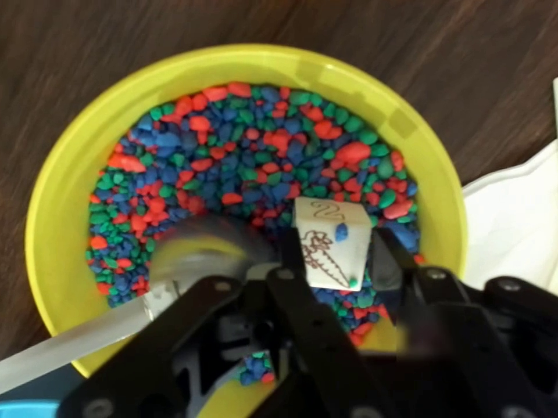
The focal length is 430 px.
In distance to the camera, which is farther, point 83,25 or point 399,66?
point 399,66

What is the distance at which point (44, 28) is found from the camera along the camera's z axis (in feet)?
0.62

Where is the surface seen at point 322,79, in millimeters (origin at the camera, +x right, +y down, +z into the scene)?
(16, -48, 158)

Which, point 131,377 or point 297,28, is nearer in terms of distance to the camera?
point 131,377

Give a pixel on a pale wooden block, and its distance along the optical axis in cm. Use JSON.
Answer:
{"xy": [329, 255], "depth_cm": 17.2}

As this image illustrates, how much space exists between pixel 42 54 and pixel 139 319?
0.432ft

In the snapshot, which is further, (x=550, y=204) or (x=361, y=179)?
(x=550, y=204)

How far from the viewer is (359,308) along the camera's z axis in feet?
0.69

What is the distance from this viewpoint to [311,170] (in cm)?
18.8

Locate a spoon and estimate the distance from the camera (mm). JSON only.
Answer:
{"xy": [75, 342], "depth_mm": 165}

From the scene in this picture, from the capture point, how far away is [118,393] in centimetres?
8.0

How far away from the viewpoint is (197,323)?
0.10 m

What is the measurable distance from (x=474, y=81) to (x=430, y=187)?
0.256ft

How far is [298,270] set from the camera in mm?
131

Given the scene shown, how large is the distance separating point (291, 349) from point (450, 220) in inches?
4.19

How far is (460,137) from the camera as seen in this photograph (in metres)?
0.23

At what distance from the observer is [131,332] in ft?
0.54

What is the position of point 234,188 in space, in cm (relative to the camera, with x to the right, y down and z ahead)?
(-2.0, -0.9, 18.8)

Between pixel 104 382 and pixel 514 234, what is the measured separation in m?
0.23
